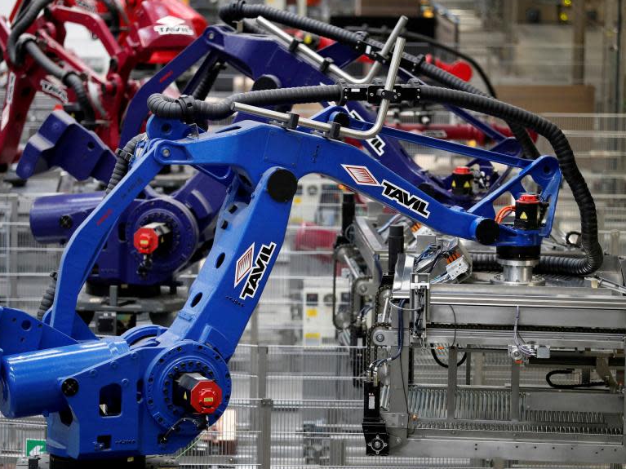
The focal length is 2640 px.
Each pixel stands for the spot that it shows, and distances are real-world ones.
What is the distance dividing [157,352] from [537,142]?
14.3 metres

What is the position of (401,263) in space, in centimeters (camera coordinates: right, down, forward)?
(49, 16, 1466)

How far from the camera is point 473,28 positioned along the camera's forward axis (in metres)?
42.5

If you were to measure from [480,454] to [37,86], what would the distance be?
36.8 ft

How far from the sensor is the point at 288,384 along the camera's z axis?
1632 centimetres

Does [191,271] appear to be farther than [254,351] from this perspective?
Yes

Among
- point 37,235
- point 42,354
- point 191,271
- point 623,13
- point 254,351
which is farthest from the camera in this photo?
point 623,13

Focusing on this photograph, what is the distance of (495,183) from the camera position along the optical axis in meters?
19.5

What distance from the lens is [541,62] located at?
1400 inches

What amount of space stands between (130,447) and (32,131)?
1580 cm

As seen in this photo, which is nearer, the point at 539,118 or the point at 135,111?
the point at 539,118

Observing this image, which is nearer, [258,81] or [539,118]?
[539,118]

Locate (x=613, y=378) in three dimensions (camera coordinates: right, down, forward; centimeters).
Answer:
(162, 78, 1426)

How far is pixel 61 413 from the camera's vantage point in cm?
1260

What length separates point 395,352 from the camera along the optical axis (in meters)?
12.7

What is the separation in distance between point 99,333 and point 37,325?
7.02m

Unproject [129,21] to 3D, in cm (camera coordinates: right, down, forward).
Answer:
(-172, -199, 2472)

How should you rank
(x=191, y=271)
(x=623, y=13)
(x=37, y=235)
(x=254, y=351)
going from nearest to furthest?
1. (x=254, y=351)
2. (x=37, y=235)
3. (x=191, y=271)
4. (x=623, y=13)

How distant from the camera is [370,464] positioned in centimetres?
1444

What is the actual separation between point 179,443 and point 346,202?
7.40m

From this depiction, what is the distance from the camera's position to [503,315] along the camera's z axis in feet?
41.3

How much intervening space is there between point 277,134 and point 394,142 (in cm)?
554

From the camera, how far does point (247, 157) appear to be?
42.0 feet
